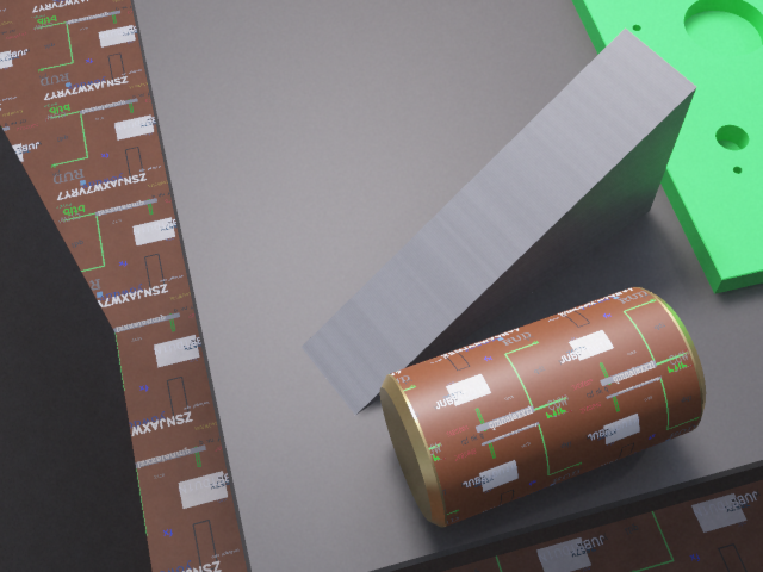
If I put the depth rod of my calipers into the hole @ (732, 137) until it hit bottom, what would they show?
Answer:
13 millimetres
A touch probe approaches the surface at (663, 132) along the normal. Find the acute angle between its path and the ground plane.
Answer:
0°
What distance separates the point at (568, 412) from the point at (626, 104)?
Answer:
143 millimetres
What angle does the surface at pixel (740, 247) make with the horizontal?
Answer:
0°
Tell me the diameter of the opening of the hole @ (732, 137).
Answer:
17 millimetres
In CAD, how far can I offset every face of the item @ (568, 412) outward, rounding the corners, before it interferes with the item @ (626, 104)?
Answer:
15 millimetres
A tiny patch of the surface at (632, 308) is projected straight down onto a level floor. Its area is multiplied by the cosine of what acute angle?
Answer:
26°
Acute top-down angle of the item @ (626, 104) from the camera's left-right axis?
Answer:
37°
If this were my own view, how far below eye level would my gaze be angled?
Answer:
60°
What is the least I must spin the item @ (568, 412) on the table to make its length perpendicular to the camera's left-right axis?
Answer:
71°
